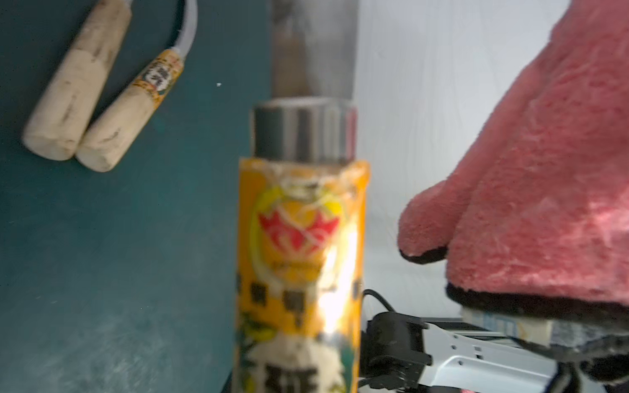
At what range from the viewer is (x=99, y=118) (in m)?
0.164

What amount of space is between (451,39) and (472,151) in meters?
0.492

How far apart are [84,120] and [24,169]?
38 mm

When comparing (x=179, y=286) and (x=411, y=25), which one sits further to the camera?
(x=411, y=25)

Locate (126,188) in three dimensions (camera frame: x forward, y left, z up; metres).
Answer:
(0.188, 0.134, 0.005)

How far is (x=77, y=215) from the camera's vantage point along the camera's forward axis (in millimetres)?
156

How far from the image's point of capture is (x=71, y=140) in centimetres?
14.2

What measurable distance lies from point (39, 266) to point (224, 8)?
0.333m

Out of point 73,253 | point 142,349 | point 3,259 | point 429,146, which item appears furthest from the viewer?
point 429,146

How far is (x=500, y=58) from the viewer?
0.507 m

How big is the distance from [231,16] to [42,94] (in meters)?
0.269

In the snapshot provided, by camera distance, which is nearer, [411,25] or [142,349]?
[142,349]

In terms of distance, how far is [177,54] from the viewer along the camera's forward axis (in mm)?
241

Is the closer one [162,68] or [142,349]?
[142,349]

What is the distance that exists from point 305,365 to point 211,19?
0.364 metres

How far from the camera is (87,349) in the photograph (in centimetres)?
14.8

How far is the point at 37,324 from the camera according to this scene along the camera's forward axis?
12.9cm

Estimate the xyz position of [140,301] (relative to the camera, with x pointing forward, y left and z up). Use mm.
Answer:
(184, 123, -69)

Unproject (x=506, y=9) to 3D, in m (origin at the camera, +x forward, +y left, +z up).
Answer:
(0.481, -0.296, 0.271)

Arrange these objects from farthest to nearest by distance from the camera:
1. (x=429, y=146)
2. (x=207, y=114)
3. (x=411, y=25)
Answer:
1. (x=429, y=146)
2. (x=411, y=25)
3. (x=207, y=114)

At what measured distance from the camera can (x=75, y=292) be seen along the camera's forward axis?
0.147 metres

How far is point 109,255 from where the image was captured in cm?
16.9

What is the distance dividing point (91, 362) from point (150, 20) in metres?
0.246
